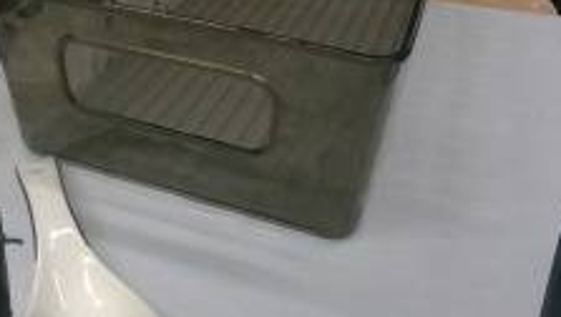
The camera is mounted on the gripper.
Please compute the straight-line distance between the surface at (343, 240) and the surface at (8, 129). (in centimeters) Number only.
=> 16.3
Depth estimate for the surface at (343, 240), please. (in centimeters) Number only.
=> 21.0
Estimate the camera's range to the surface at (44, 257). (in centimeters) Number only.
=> 17.5
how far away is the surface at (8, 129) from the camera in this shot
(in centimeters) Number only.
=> 24.8
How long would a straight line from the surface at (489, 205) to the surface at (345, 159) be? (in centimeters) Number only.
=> 8.2
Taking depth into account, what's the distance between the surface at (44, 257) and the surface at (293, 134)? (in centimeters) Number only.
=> 9.4
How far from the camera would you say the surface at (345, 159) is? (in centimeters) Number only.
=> 18.8
